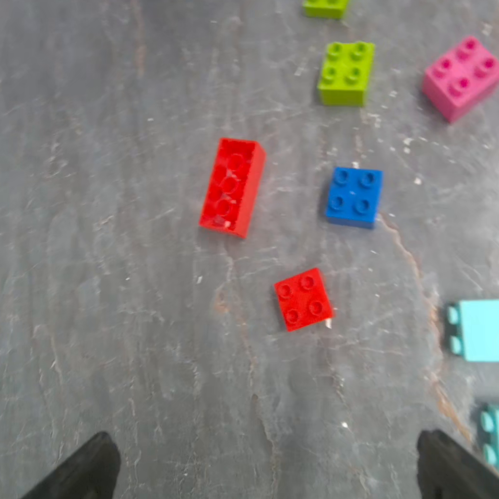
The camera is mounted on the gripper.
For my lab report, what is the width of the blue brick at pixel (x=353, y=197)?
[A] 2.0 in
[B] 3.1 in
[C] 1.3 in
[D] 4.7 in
C
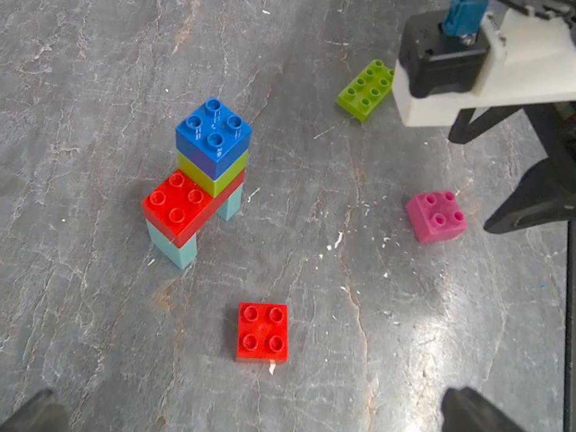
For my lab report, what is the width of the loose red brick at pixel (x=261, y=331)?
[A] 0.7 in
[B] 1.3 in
B
